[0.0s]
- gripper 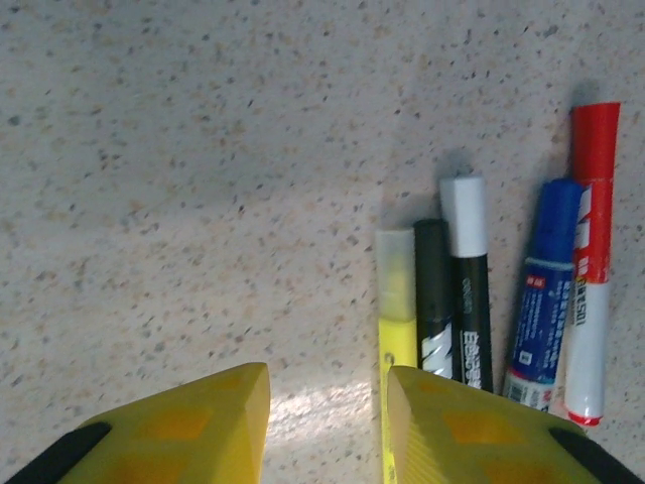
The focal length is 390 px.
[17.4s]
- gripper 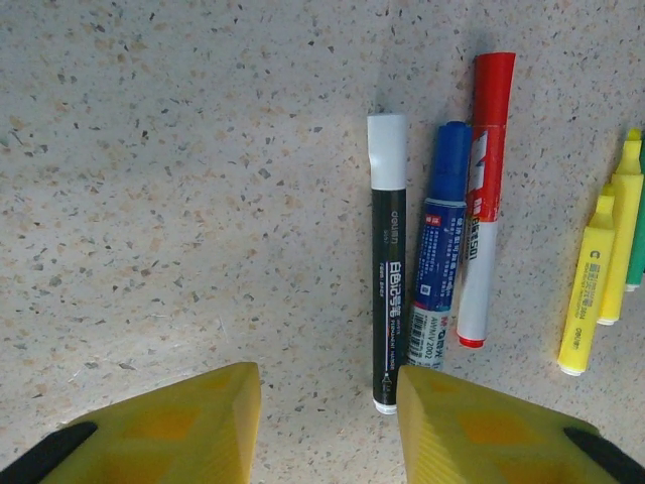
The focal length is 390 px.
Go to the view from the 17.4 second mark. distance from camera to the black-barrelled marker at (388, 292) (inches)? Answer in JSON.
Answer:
{"result_in": 6.9}
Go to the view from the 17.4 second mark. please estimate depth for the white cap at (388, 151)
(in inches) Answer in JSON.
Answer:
{"result_in": 6.2}
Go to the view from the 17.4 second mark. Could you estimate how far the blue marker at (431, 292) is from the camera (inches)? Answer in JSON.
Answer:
{"result_in": 7.2}
